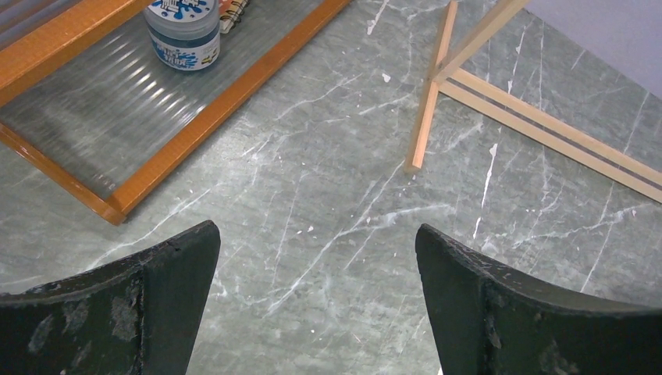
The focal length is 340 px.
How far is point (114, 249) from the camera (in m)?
0.300
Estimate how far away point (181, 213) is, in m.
0.324
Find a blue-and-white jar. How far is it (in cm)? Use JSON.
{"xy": [183, 21], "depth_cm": 28.1}
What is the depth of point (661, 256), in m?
0.502
